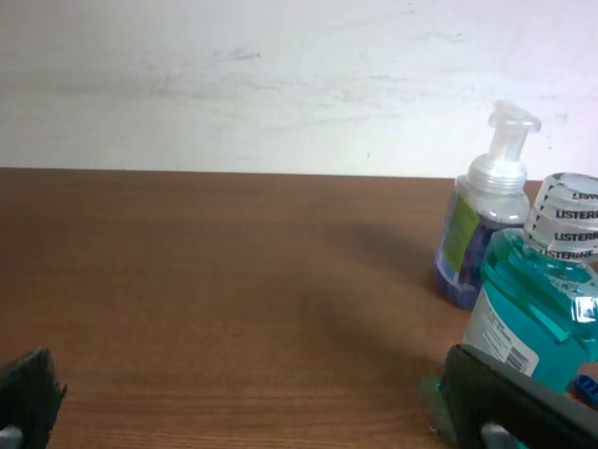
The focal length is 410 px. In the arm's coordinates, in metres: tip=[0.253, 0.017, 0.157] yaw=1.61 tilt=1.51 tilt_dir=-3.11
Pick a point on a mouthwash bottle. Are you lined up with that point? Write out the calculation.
Mouthwash bottle: pixel (543, 323)
Where the gripper would land if it went straight down: below the image
Gap right in the image: about 0.147 m
Gap up in the image: about 0.085 m
Image right, in the arm's axes = (cos(yaw), sin(yaw)) = (cos(1.61), sin(1.61)) = (-0.039, 0.999)
Image up, in the arm's axes = (-sin(yaw), cos(yaw)) = (-0.999, -0.039)
Move = gap right * image right + gap up * image up = 0.147 * (-0.039, 0.999) + 0.085 * (-0.999, -0.039) = (-0.091, 0.144) m
New position = tip + move = (0.253, 0.017) + (-0.091, 0.144) = (0.162, 0.161) m
Distance to move = sqrt((-0.091)^2 + 0.144^2) = 0.170 m
Lined up (within 0.02 m)? 0.170 >= 0.02, so no
